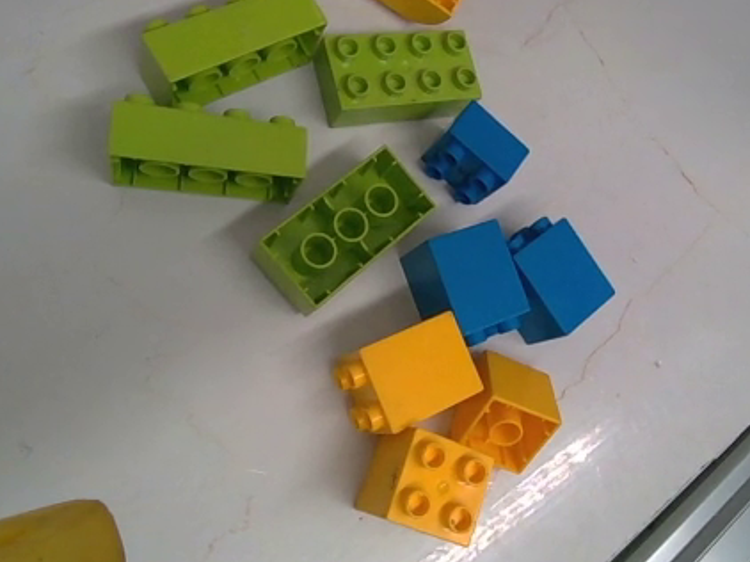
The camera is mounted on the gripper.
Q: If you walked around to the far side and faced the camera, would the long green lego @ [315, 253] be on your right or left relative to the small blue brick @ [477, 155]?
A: right
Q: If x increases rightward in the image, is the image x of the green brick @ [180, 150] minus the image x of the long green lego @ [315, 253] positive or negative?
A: negative
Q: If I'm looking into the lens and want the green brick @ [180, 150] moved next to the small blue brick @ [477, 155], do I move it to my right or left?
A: left
